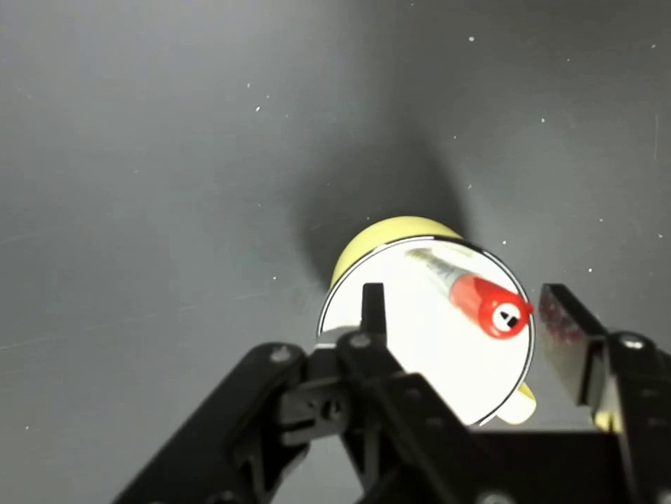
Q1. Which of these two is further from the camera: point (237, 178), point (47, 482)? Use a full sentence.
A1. Looking at point (237, 178) and point (47, 482), the one further back is point (47, 482).

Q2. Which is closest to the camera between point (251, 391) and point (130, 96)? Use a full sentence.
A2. Between point (251, 391) and point (130, 96), the lens is nearest to point (251, 391).

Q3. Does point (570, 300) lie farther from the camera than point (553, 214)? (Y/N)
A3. N

